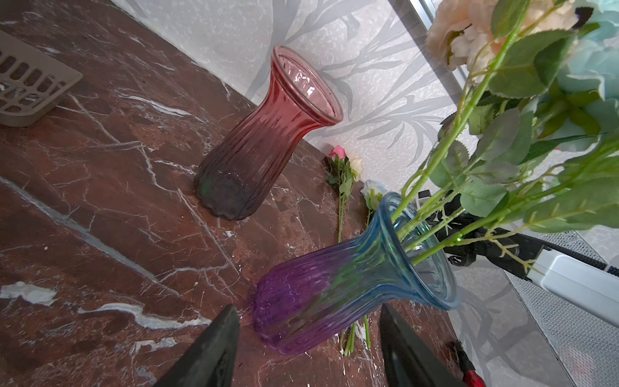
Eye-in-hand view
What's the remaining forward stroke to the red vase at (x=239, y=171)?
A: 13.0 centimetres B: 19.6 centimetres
B
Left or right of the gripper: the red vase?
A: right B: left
B
